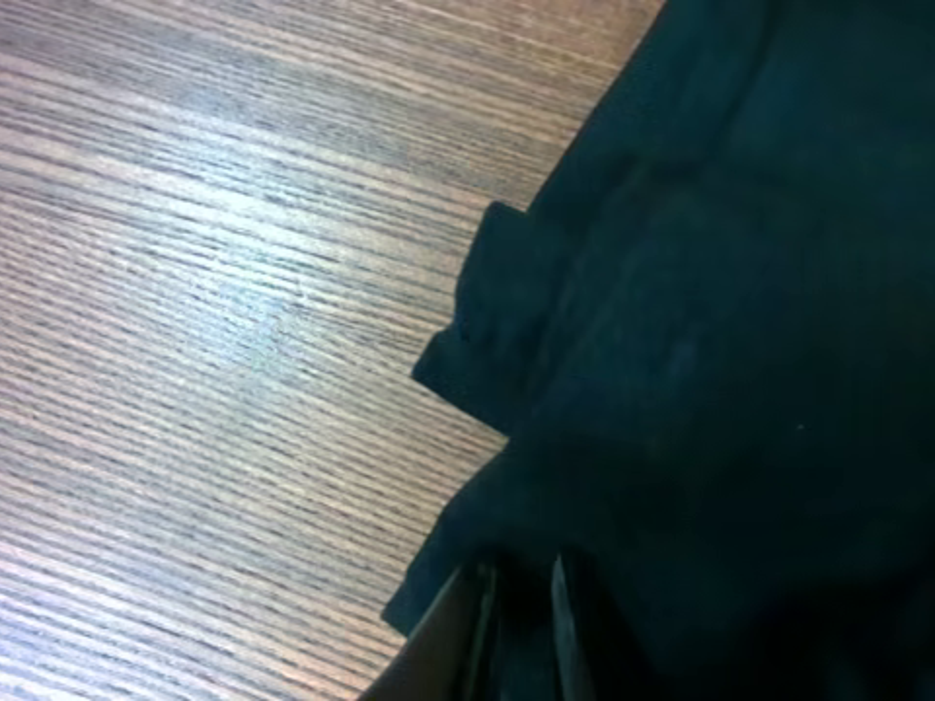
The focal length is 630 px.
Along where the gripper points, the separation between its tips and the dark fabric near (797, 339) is 0.049 m.
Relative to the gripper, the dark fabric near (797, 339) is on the right.
